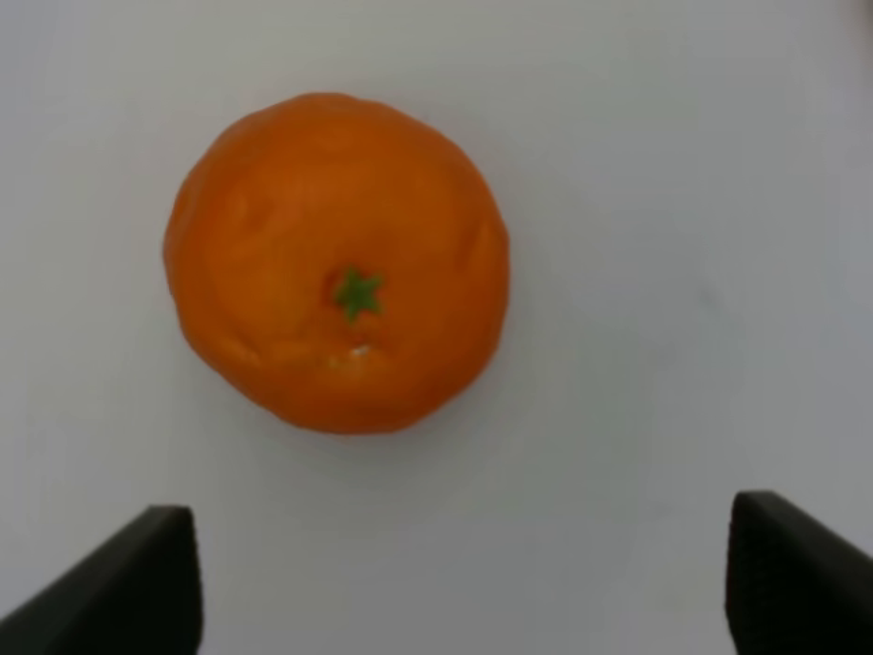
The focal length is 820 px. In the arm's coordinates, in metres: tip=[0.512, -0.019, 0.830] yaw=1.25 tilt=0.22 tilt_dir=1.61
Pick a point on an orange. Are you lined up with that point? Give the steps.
Orange: at (338, 261)
Going straight down, the gripper lands at: (406, 414)
Error right in the picture ≈ -0.012 m
Error up in the picture ≈ 0.033 m
Picture right, in the arm's axes = (cos(yaw), sin(yaw)) = (cos(1.25), sin(1.25)) = (0.315, 0.949)
Picture up, in the arm's axes = (-sin(yaw), cos(yaw)) = (-0.949, 0.315)
Move = error right × picture right + error up × picture up = -0.012 × (0.315, 0.949) + 0.033 × (-0.949, 0.315) = (-0.035, -0.001) m
New position = tip + move = (0.512, -0.019) + (-0.035, -0.001) = (0.477, -0.020) m
Length of the move = √((-0.035)² + (-0.001)²) = 0.035 m
Lined up (within 0.02 m)? 0.035 ≥ 0.02, so no
